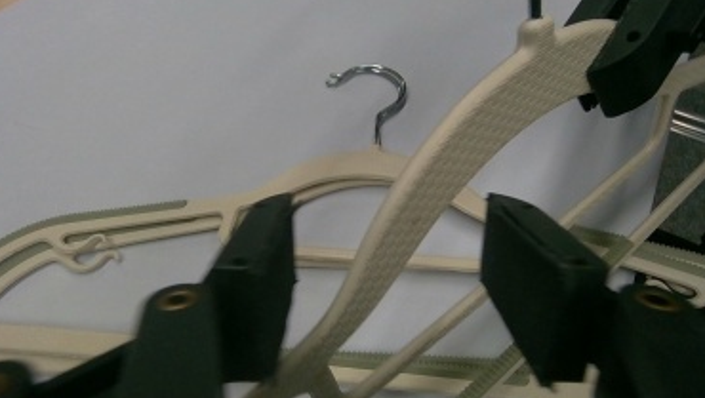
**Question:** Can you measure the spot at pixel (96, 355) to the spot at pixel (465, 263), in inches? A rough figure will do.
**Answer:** About 7 in, straight-line.

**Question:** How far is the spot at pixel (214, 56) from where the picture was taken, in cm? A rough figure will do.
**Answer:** Around 31 cm.

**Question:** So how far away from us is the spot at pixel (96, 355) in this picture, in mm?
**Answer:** The depth is 189 mm.

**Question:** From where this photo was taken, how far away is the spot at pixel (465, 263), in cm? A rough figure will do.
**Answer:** The spot at pixel (465, 263) sits about 21 cm away.

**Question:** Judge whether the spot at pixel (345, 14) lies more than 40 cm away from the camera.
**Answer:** No

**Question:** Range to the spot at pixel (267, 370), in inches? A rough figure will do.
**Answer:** Looks like 3 in.

